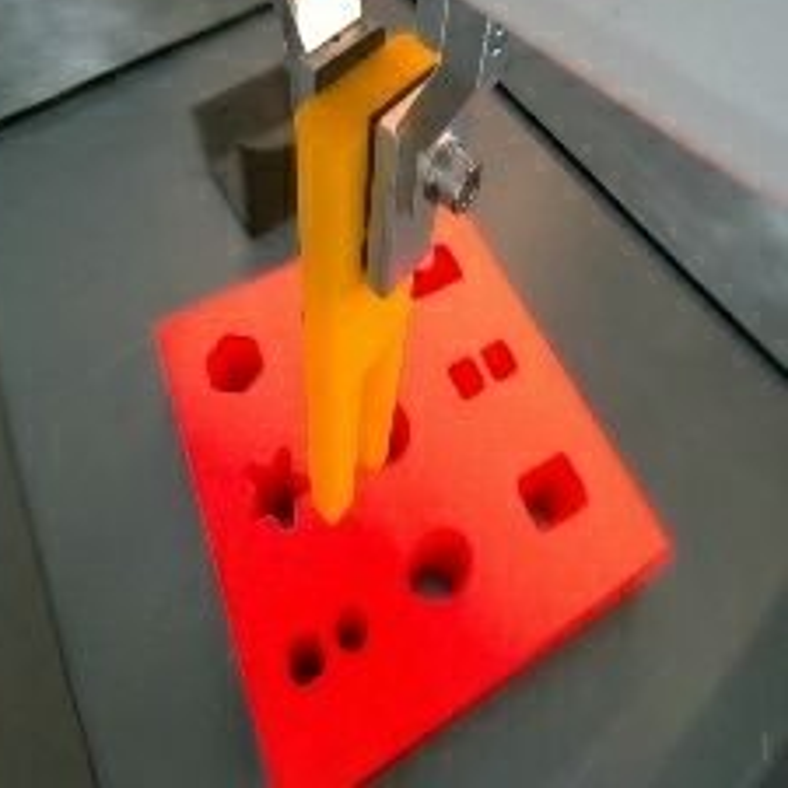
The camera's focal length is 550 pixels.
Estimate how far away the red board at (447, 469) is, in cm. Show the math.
Actual size ≈ 22.6 cm
Opposite edges: (219, 569), (585, 409)
Apparent size = √((585 − 219)² + (569 − 409)²) = 399 px
Depth = focal length × actual size / apparent size = 550 × 22.6 / 399 = 31.2 cm
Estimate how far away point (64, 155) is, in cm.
50.5
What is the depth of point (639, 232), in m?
0.469
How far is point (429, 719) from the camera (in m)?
0.258
